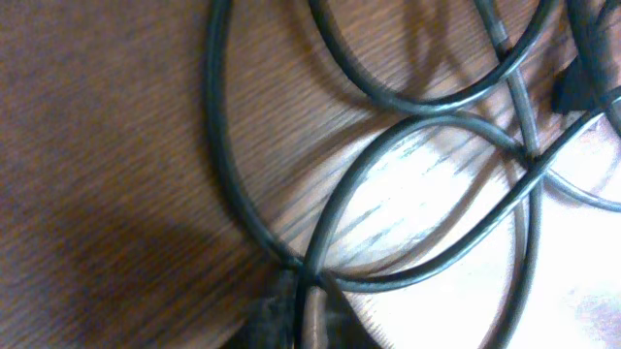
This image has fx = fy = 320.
foreground pick, pixel (581, 312) vs pixel (75, 318) ... pixel (75, 318)
foreground pick, pixel (435, 302) vs pixel (28, 244) ... pixel (28, 244)
pixel (329, 79) distance from viewpoint ... 11 cm
measured depth of pixel (316, 246) ... 10 cm
pixel (249, 241) depth estimate ... 10 cm
